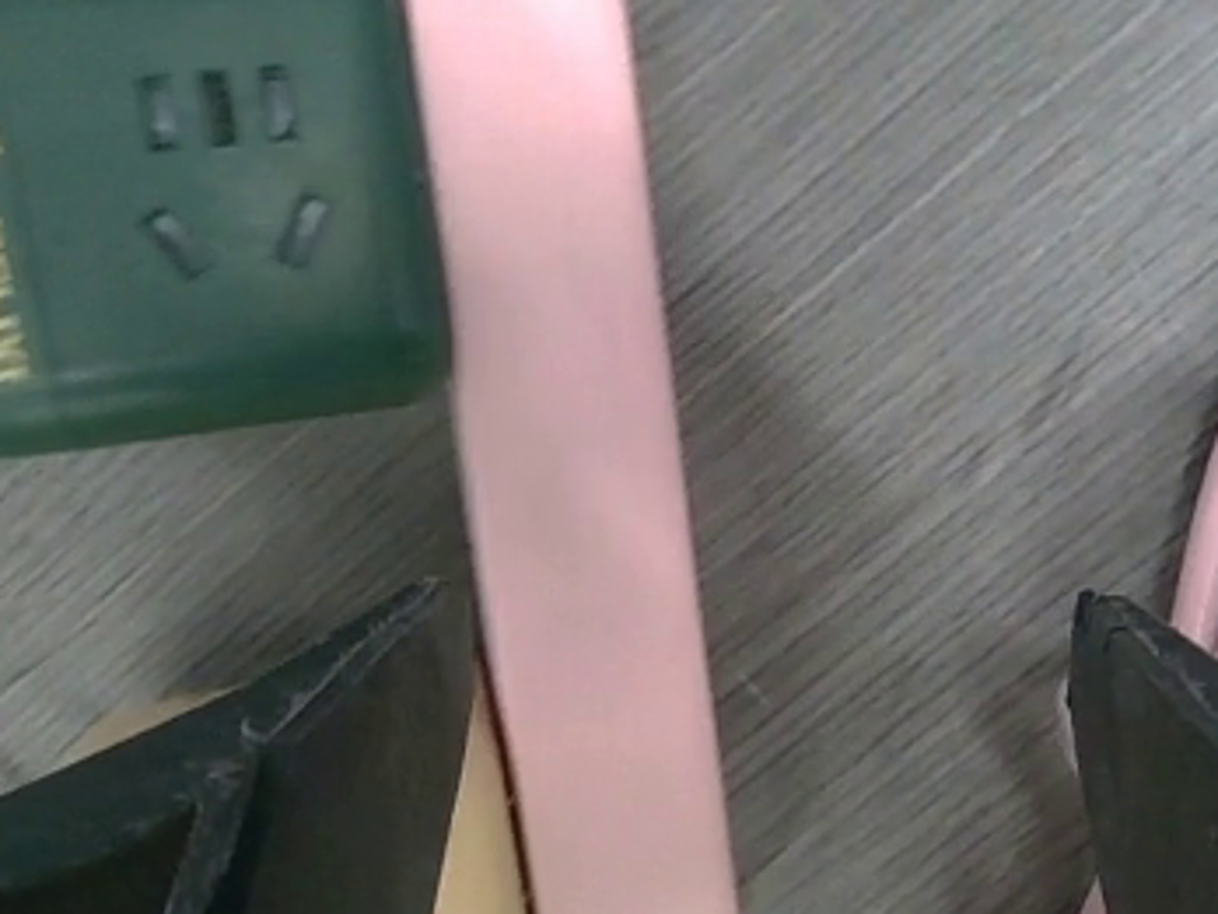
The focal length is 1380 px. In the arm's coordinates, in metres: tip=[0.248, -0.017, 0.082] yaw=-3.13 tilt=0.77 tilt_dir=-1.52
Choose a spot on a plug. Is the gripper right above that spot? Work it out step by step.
Plug: at (152, 190)
Where the gripper would land: (791, 535)
Offset right in the image: about -0.067 m
Offset up in the image: about 0.047 m
Image right, in the arm's axes = (cos(yaw), sin(yaw)) = (cos(-3.13), sin(-3.13)) = (-1.000, -0.012)
Image up, in the arm's axes = (-sin(yaw), cos(yaw)) = (0.012, -1.000)
Move = offset right * image right + offset up * image up = -0.067 * (-1.000, -0.012) + 0.047 * (0.012, -1.000) = (0.068, -0.046) m
New position = tip + move = (0.248, -0.017) + (0.068, -0.046) = (0.316, -0.063) m
Distance to move = sqrt(0.068^2 + (-0.046)^2) = 0.082 m
Lined up (within 0.02 m)? 0.082 >= 0.02, so no
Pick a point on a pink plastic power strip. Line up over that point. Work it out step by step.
Pink plastic power strip: at (572, 485)
Where the gripper would land: (791, 535)
Offset right in the image: about -0.026 m
Offset up in the image: about 0.012 m
Image right, in the arm's axes = (cos(yaw), sin(yaw)) = (cos(-3.13), sin(-3.13)) = (-1.000, -0.012)
Image up, in the arm's axes = (-sin(yaw), cos(yaw)) = (0.012, -1.000)
Move = offset right * image right + offset up * image up = -0.026 * (-1.000, -0.012) + 0.012 * (0.012, -1.000) = (0.026, -0.012) m
New position = tip + move = (0.248, -0.017) + (0.026, -0.012) = (0.274, -0.029) m
Distance to move = sqrt(0.026^2 + (-0.012)^2) = 0.029 m
Already lined up (within 0.02 m)? 0.029 >= 0.02, so no
